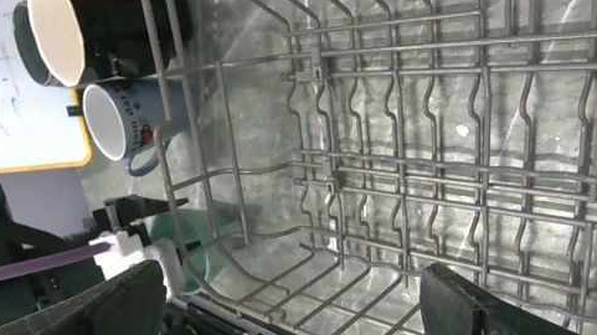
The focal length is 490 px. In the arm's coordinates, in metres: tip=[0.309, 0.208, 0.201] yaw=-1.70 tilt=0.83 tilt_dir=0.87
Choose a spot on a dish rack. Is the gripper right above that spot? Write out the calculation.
Dish rack: pixel (479, 104)
Going straight down, the gripper lands at: (533, 130)
Gap right in the image ≈ -0.033 m
Gap up in the image ≈ 0.009 m
Image right, in the arm's axes = (cos(yaw), sin(yaw)) = (cos(-1.70), sin(-1.70)) = (-0.129, -0.992)
Image up, in the arm's axes = (-sin(yaw), cos(yaw)) = (0.992, -0.129)
Move = gap right · image right + gap up · image up = -0.033 · (-0.129, -0.992) + 0.009 · (0.992, -0.129) = (0.013, 0.032) m
Target = tip + move = (0.309, 0.208) + (0.013, 0.032) = (0.322, 0.240) m
Length of the move = √(0.013² + 0.032²) = 0.035 m
Lined up (within 0.02 m)? 0.035 ≥ 0.02, so no
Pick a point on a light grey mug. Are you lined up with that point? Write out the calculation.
Light grey mug: pixel (123, 111)
Going straight down, the gripper lands at: (533, 130)
Gap right in the image ≈ -0.299 m
Gap up in the image ≈ -0.026 m, ignoring height (the point only appears above the landing spot because of the viewpoint)
Image right, in the arm's axes = (cos(yaw), sin(yaw)) = (cos(-1.70), sin(-1.70)) = (-0.129, -0.992)
Image up, in the arm's axes = (-sin(yaw), cos(yaw)) = (0.992, -0.129)
Move = gap right · image right + gap up · image up = -0.299 · (-0.129, -0.992) + (-0.026) · (0.992, -0.129) = (0.013, 0.300) m
Target = tip + move = (0.309, 0.208) + (0.013, 0.300) = (0.322, 0.508) m
Length of the move = √(0.013² + 0.300²) = 0.300 m
Lined up (within 0.02 m)? 0.300 ≥ 0.02, so no
